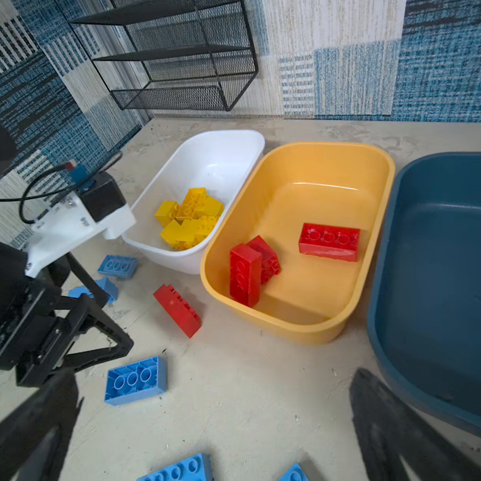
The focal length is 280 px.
Question: Suppose a half-photo thumbnail must exclude the part of the orange tub near (x=315, y=183). Which half, right or left, should it show?
Answer: left

Question: Which side of centre would the orange tub near (x=315, y=183) appear on in a copy of this photo wrongly mirrored left-to-right once, left or right?
Answer: left

